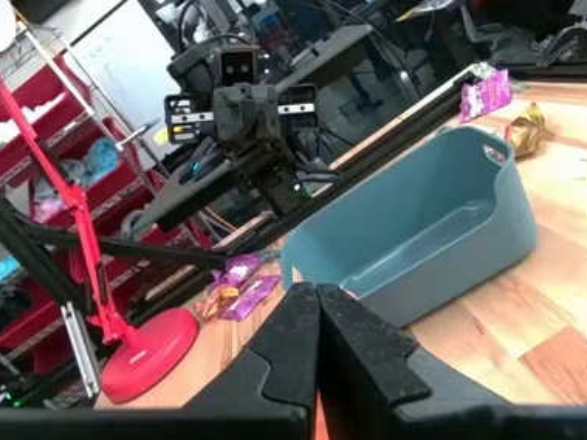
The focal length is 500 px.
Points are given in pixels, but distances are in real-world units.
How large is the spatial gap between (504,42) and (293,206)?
302.3 cm

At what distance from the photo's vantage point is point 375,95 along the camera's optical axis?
3597mm

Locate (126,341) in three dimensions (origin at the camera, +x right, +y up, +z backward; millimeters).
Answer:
(-230, -167, -678)

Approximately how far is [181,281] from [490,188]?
54.2 centimetres

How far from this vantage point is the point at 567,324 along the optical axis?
1.037ft

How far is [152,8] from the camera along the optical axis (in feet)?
10.535

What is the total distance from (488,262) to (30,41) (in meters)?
2.519

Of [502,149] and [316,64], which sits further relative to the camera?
[316,64]

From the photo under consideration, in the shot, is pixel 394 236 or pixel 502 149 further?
pixel 394 236

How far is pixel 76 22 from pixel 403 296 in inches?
140.86

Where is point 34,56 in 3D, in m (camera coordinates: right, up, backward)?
(-1.292, 0.817, -2.429)

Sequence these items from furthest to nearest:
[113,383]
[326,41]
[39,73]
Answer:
[39,73]
[326,41]
[113,383]

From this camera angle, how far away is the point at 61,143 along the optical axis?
2.339 meters

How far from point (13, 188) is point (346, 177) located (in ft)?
7.154

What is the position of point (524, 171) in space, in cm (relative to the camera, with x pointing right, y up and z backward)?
(22.8, 4.9, -50.4)

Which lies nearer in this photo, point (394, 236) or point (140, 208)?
point (394, 236)

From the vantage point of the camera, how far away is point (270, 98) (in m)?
0.577

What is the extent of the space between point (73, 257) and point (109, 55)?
2.552m

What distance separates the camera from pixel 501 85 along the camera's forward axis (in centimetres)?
69.6

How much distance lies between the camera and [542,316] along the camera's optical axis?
33.3 cm

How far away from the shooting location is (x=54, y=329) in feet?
8.085

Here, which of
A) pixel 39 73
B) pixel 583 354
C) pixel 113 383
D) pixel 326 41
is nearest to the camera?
pixel 583 354

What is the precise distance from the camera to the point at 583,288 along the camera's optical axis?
0.334 metres
